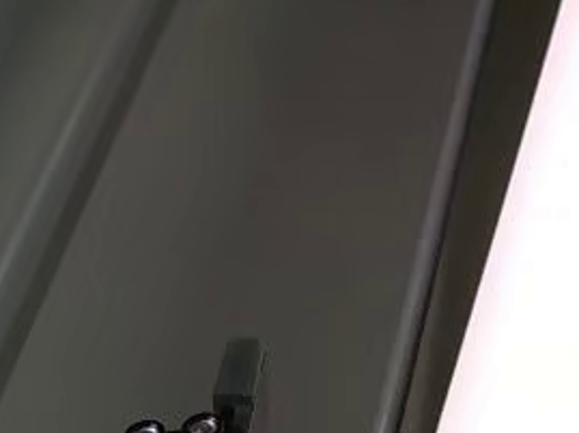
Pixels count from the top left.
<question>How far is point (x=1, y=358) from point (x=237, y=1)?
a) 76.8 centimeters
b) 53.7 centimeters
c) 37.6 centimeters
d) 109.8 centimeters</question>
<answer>b)</answer>
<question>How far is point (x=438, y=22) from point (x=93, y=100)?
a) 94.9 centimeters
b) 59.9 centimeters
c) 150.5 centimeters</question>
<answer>b)</answer>
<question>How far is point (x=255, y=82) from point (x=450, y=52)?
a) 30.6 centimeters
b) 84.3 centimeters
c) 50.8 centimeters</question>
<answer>a)</answer>
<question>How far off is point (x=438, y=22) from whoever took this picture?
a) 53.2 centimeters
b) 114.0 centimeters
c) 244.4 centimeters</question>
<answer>b)</answer>
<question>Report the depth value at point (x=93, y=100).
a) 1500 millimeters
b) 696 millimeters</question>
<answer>b)</answer>
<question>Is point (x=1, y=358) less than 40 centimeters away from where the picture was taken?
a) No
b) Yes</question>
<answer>a)</answer>
